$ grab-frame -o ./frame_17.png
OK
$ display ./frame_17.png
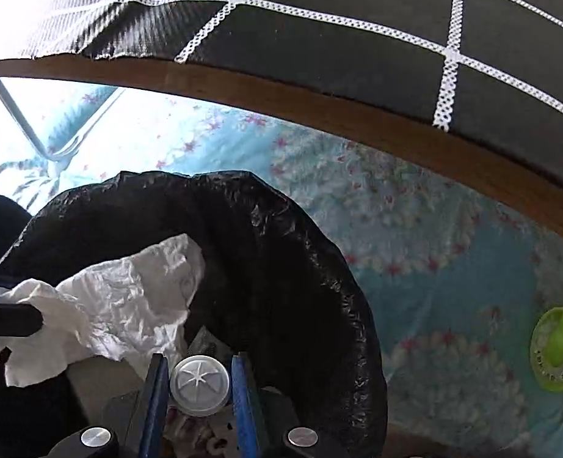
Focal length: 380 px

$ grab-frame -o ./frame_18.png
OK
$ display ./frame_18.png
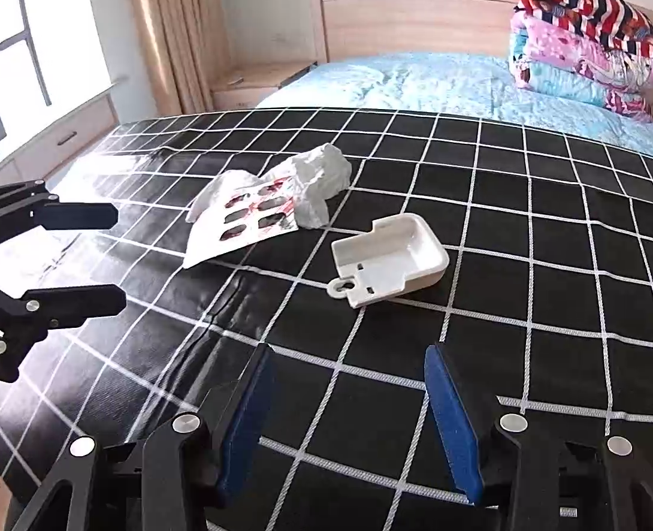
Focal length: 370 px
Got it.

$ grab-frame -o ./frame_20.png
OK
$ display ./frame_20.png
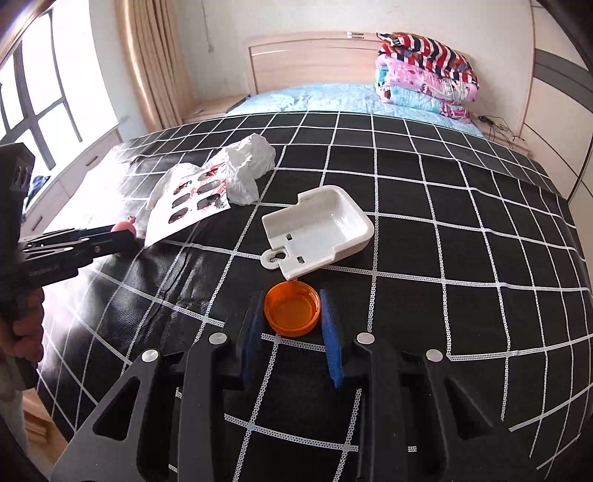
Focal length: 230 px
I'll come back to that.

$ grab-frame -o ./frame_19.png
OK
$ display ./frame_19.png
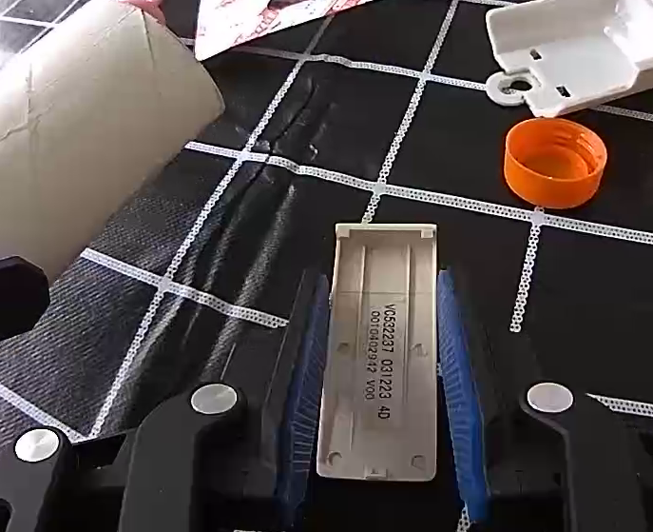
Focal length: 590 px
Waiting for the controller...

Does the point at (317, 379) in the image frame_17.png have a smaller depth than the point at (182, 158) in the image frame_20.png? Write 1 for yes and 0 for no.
1
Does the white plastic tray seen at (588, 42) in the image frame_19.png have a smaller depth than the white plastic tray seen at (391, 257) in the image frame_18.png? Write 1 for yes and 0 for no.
1
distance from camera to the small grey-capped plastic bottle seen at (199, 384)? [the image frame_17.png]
10.9 centimetres
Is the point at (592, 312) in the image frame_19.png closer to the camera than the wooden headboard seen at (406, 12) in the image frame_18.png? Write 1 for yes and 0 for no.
1
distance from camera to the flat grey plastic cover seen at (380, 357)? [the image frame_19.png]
12.3 centimetres
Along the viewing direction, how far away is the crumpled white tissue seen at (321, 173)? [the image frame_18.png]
27.9 centimetres
